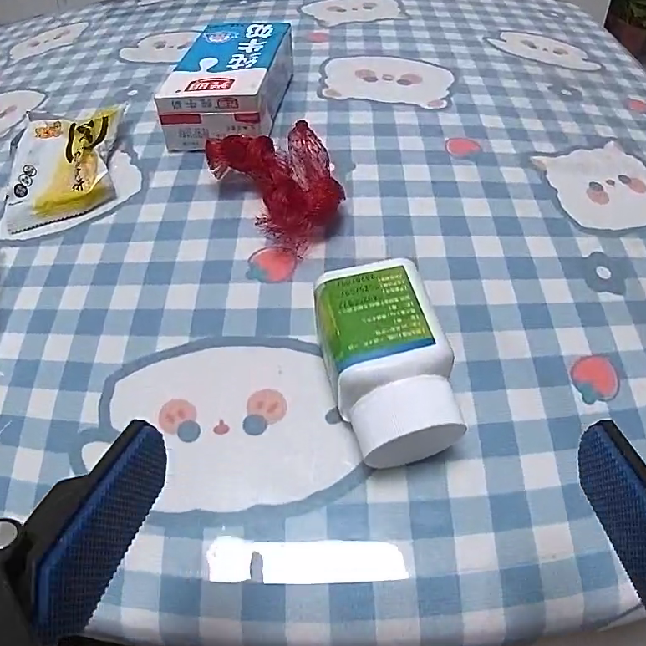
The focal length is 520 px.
the green label at (371, 316)_width	0.04 m
nearest pick (the blue checked cloth, the green label at (371, 316))	the green label
Euclidean the green label at (371, 316)–the carton at (227, 86)	0.18 m
depth of the carton at (227, 86)	0.27 m
